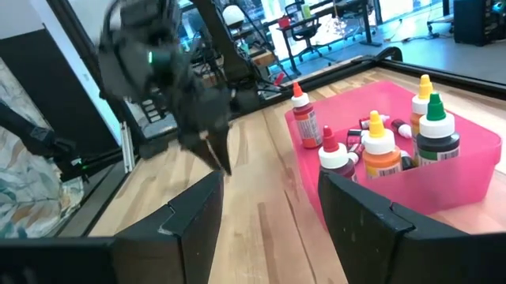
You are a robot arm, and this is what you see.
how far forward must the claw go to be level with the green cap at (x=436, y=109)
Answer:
about 0.130 m
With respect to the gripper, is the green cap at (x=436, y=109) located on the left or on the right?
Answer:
right
